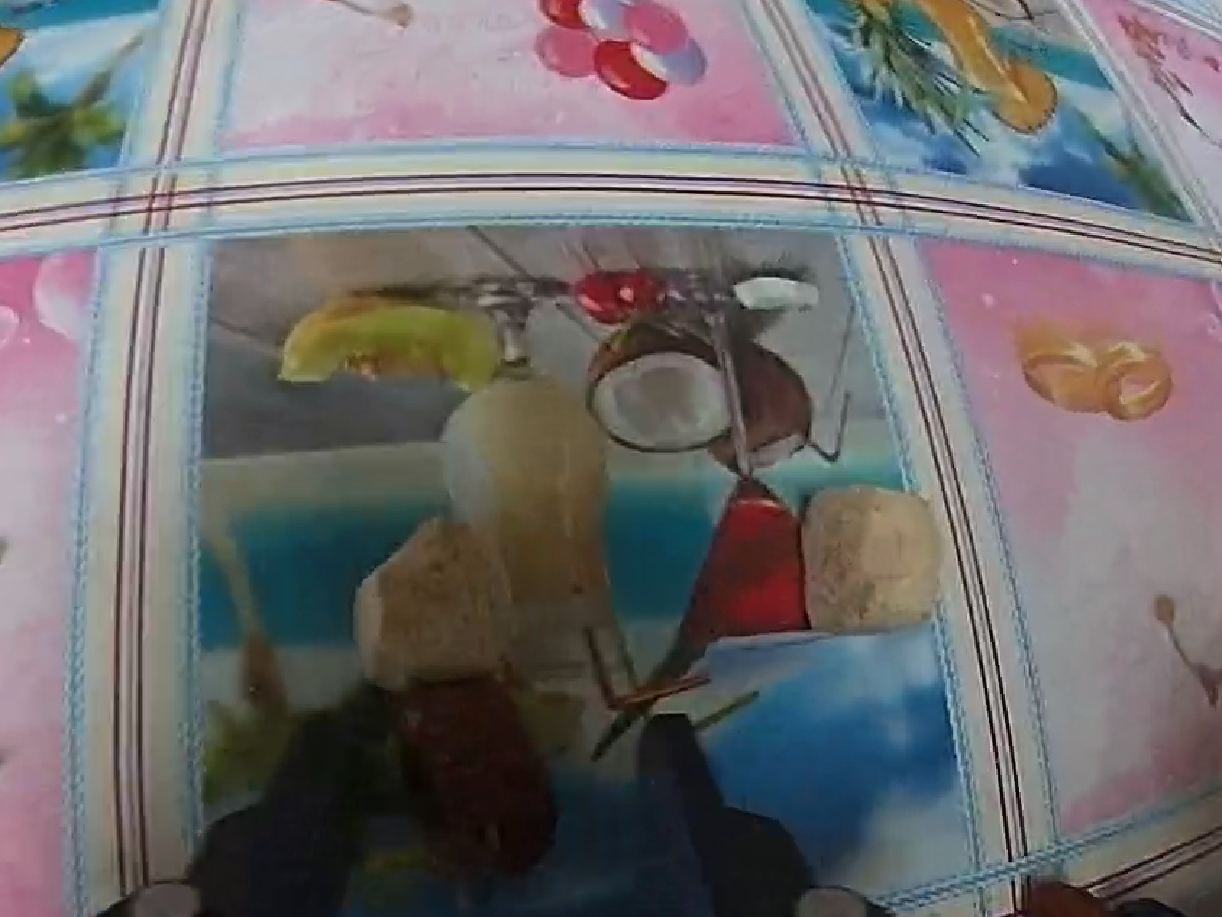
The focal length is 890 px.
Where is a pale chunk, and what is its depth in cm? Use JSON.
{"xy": [866, 555], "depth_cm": 12.8}
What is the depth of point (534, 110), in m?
0.175
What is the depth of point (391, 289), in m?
0.155
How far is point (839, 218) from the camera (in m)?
0.172
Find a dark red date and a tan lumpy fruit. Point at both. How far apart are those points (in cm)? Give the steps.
Dark red date: at (478, 772), depth: about 12.8 cm
Tan lumpy fruit: at (432, 600), depth: about 13.6 cm
Offset across the image: about 2.6 cm
Depth offset = 13.6 - 12.8 = 0.8 cm
Total distance = sqrt(offset across the image^2 + depth offset^2) = sqrt(2.6^2 + 0.8^2) = 2.7 cm
